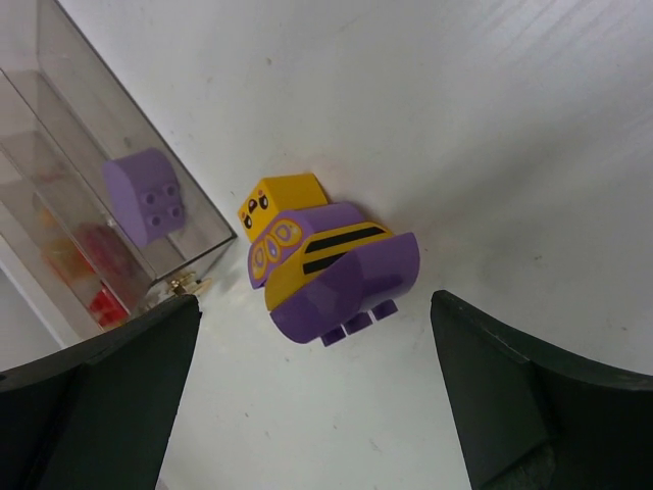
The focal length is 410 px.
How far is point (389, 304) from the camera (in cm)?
15.1
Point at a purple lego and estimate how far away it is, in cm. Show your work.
Location: (141, 181)
Opposite edges: (132, 154), (157, 238)
Size in the image = sqrt((157 - 132)**2 + (238 - 154)**2) = 88 px
Actual size ~ 5.8 cm
Distance from the camera = focal length * actual size / size in the image = 410 * 5.8 / 88 = 27.0 cm
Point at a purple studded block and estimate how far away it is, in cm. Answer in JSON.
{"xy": [284, 235], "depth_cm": 18.1}
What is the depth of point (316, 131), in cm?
19.3
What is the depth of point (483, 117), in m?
0.146
